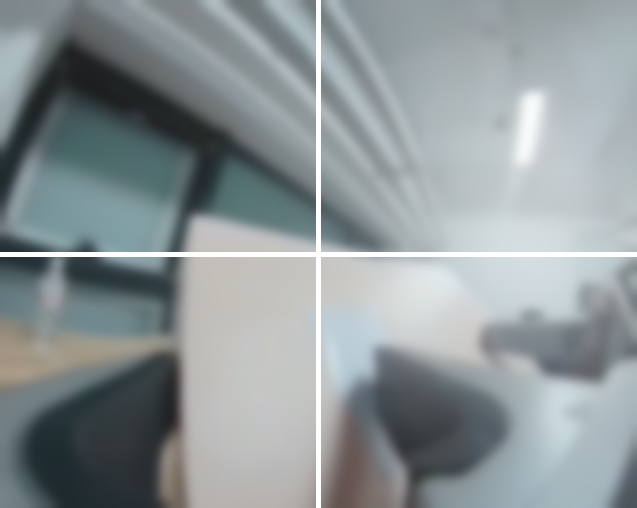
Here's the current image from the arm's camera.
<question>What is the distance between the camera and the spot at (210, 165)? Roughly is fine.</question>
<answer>118 cm.</answer>
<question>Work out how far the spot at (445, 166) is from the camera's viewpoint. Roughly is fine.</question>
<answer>388 cm.</answer>
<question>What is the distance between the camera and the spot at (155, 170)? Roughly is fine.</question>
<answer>102 cm.</answer>
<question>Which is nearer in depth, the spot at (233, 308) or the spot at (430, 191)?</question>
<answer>The spot at (233, 308).</answer>
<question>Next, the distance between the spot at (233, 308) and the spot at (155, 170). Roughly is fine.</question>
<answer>129 cm.</answer>
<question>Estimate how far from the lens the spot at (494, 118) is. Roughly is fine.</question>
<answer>253 cm.</answer>
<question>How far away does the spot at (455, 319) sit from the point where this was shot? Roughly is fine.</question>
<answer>16 cm.</answer>
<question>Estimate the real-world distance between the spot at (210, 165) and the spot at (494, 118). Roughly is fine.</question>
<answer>333 cm.</answer>
